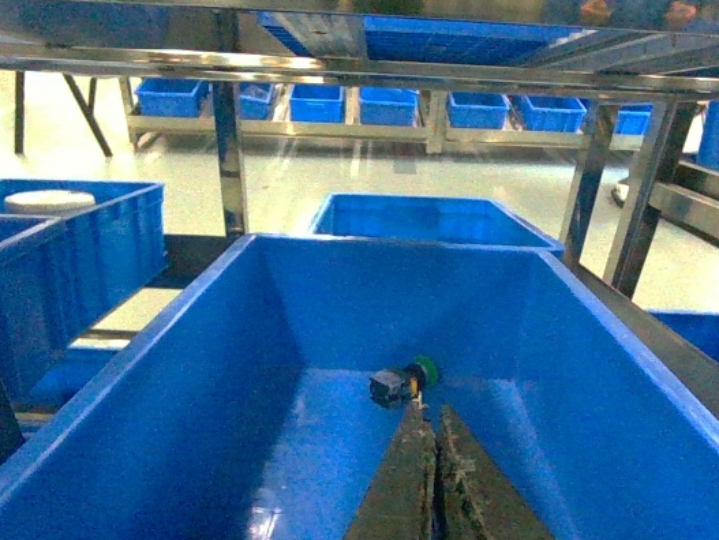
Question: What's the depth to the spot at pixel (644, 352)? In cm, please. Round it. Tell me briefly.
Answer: The spot at pixel (644, 352) sits 37 cm from the camera.

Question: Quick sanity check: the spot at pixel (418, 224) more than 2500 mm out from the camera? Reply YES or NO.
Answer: NO

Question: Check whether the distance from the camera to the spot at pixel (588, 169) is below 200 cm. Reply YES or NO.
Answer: YES

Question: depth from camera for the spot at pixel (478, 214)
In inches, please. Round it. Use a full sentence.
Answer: The z-distance from the camera to the spot at pixel (478, 214) is 42 in.

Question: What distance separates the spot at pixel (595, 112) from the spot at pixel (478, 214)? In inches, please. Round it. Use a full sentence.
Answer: A string stretched from the spot at pixel (595, 112) to the spot at pixel (478, 214) would measure 11 in.

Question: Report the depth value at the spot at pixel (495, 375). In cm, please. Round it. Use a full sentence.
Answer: In this image, the depth of the spot at pixel (495, 375) is roughly 66 cm.

